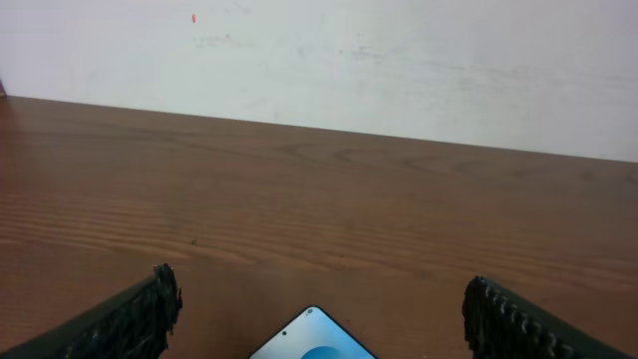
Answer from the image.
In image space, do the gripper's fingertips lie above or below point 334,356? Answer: The gripper's fingertips appear above point 334,356 in the picture.
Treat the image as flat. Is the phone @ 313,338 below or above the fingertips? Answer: The phone @ 313,338 appears below the fingertips in the image.
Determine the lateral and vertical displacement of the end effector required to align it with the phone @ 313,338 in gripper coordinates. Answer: Go 5 mm left and 145 mm down.
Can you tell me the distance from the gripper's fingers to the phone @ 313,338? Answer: 175 mm from the fingertips.
